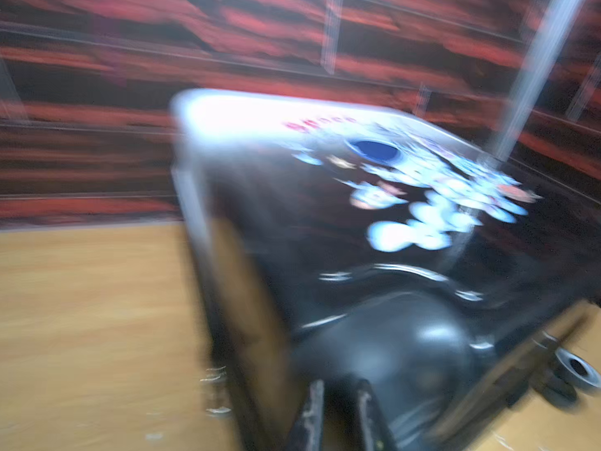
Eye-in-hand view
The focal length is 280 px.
I want to know how far the surface at (500, 356) is from the black-to-white hard-shell suitcase at (313, 225). A rough figure will do. Answer: Approx. 10 centimeters
Estimate the depth separation of the surface at (452, 62) relative to the black-to-white hard-shell suitcase at (313, 225). A rough figure will do. Answer: Approx. 40 centimeters
Compute the depth of the surface at (314, 89) in camera coordinates. A rough figure will do. Answer: Approx. 51 centimeters
What depth would a depth sensor at the camera report for the surface at (551, 299)? A rough figure will do. Answer: Approx. 14 centimeters
How far does the camera sit from the surface at (500, 356)? A rough figure will do. Answer: Approx. 11 centimeters
Given the surface at (580, 36) and the surface at (12, 336), return the one closer to the camera. Answer: The surface at (12, 336)
How far is the surface at (288, 272) from me, looking through this camera? A rough figure will do. Answer: Approx. 12 centimeters
